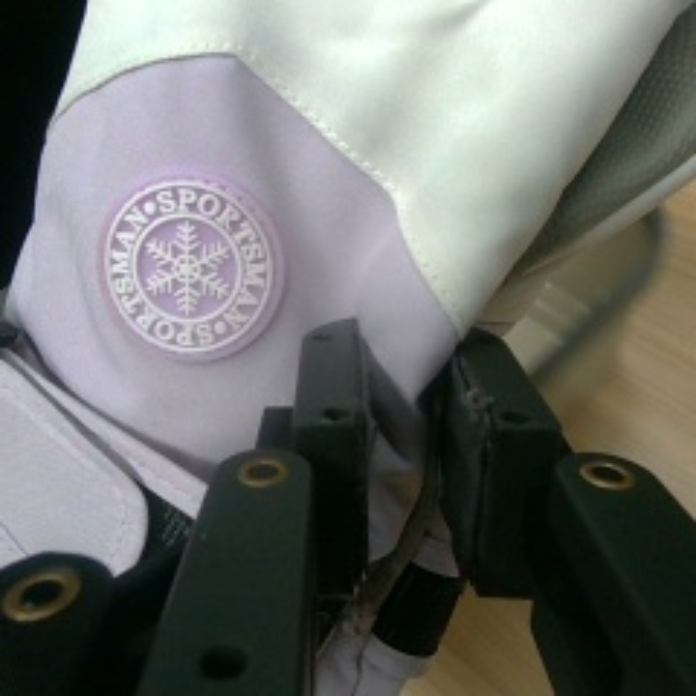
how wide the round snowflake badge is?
2.7 cm
